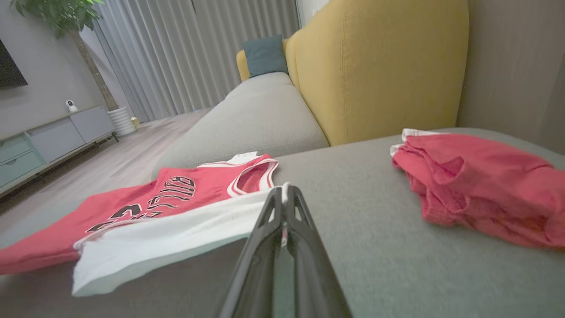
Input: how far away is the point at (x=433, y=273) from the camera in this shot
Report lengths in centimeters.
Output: 17.3cm.
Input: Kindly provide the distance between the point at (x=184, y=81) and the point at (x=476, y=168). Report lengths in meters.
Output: Straight line: 4.045m.
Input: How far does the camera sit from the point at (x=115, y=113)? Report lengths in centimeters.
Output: The camera is 293.3cm from the point at (x=115, y=113).
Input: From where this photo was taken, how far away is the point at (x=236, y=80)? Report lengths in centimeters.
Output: 349.8cm.
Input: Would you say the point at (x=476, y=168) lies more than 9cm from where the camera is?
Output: yes
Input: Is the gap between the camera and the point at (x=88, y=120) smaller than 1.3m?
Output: no
